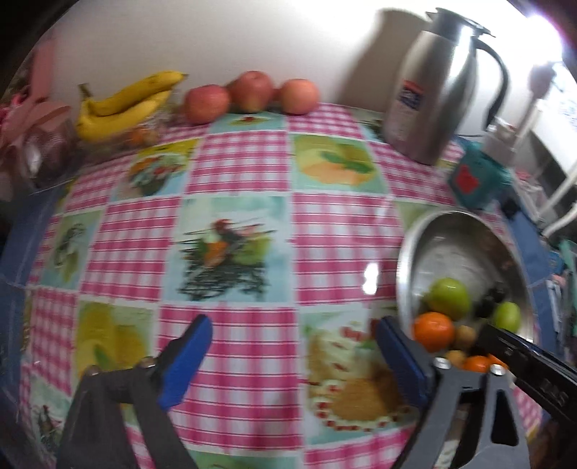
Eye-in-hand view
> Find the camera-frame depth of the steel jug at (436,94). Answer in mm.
194 mm
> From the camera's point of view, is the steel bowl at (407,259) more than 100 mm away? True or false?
true
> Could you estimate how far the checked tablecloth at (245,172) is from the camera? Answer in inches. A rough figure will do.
10 in
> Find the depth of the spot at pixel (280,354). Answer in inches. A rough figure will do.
6 in
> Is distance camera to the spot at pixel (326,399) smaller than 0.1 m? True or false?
false
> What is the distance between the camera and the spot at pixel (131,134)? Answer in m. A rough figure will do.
0.24 m
